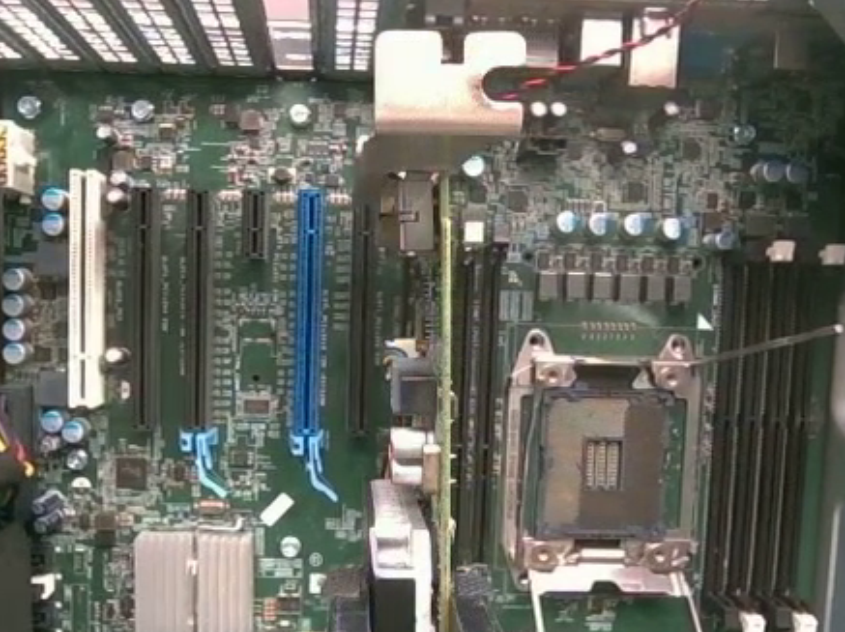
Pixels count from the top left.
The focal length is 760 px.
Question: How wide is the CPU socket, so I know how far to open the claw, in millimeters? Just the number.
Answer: 76

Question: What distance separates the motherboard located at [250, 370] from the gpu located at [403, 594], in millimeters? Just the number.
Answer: 170

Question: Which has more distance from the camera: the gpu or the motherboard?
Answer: motherboard

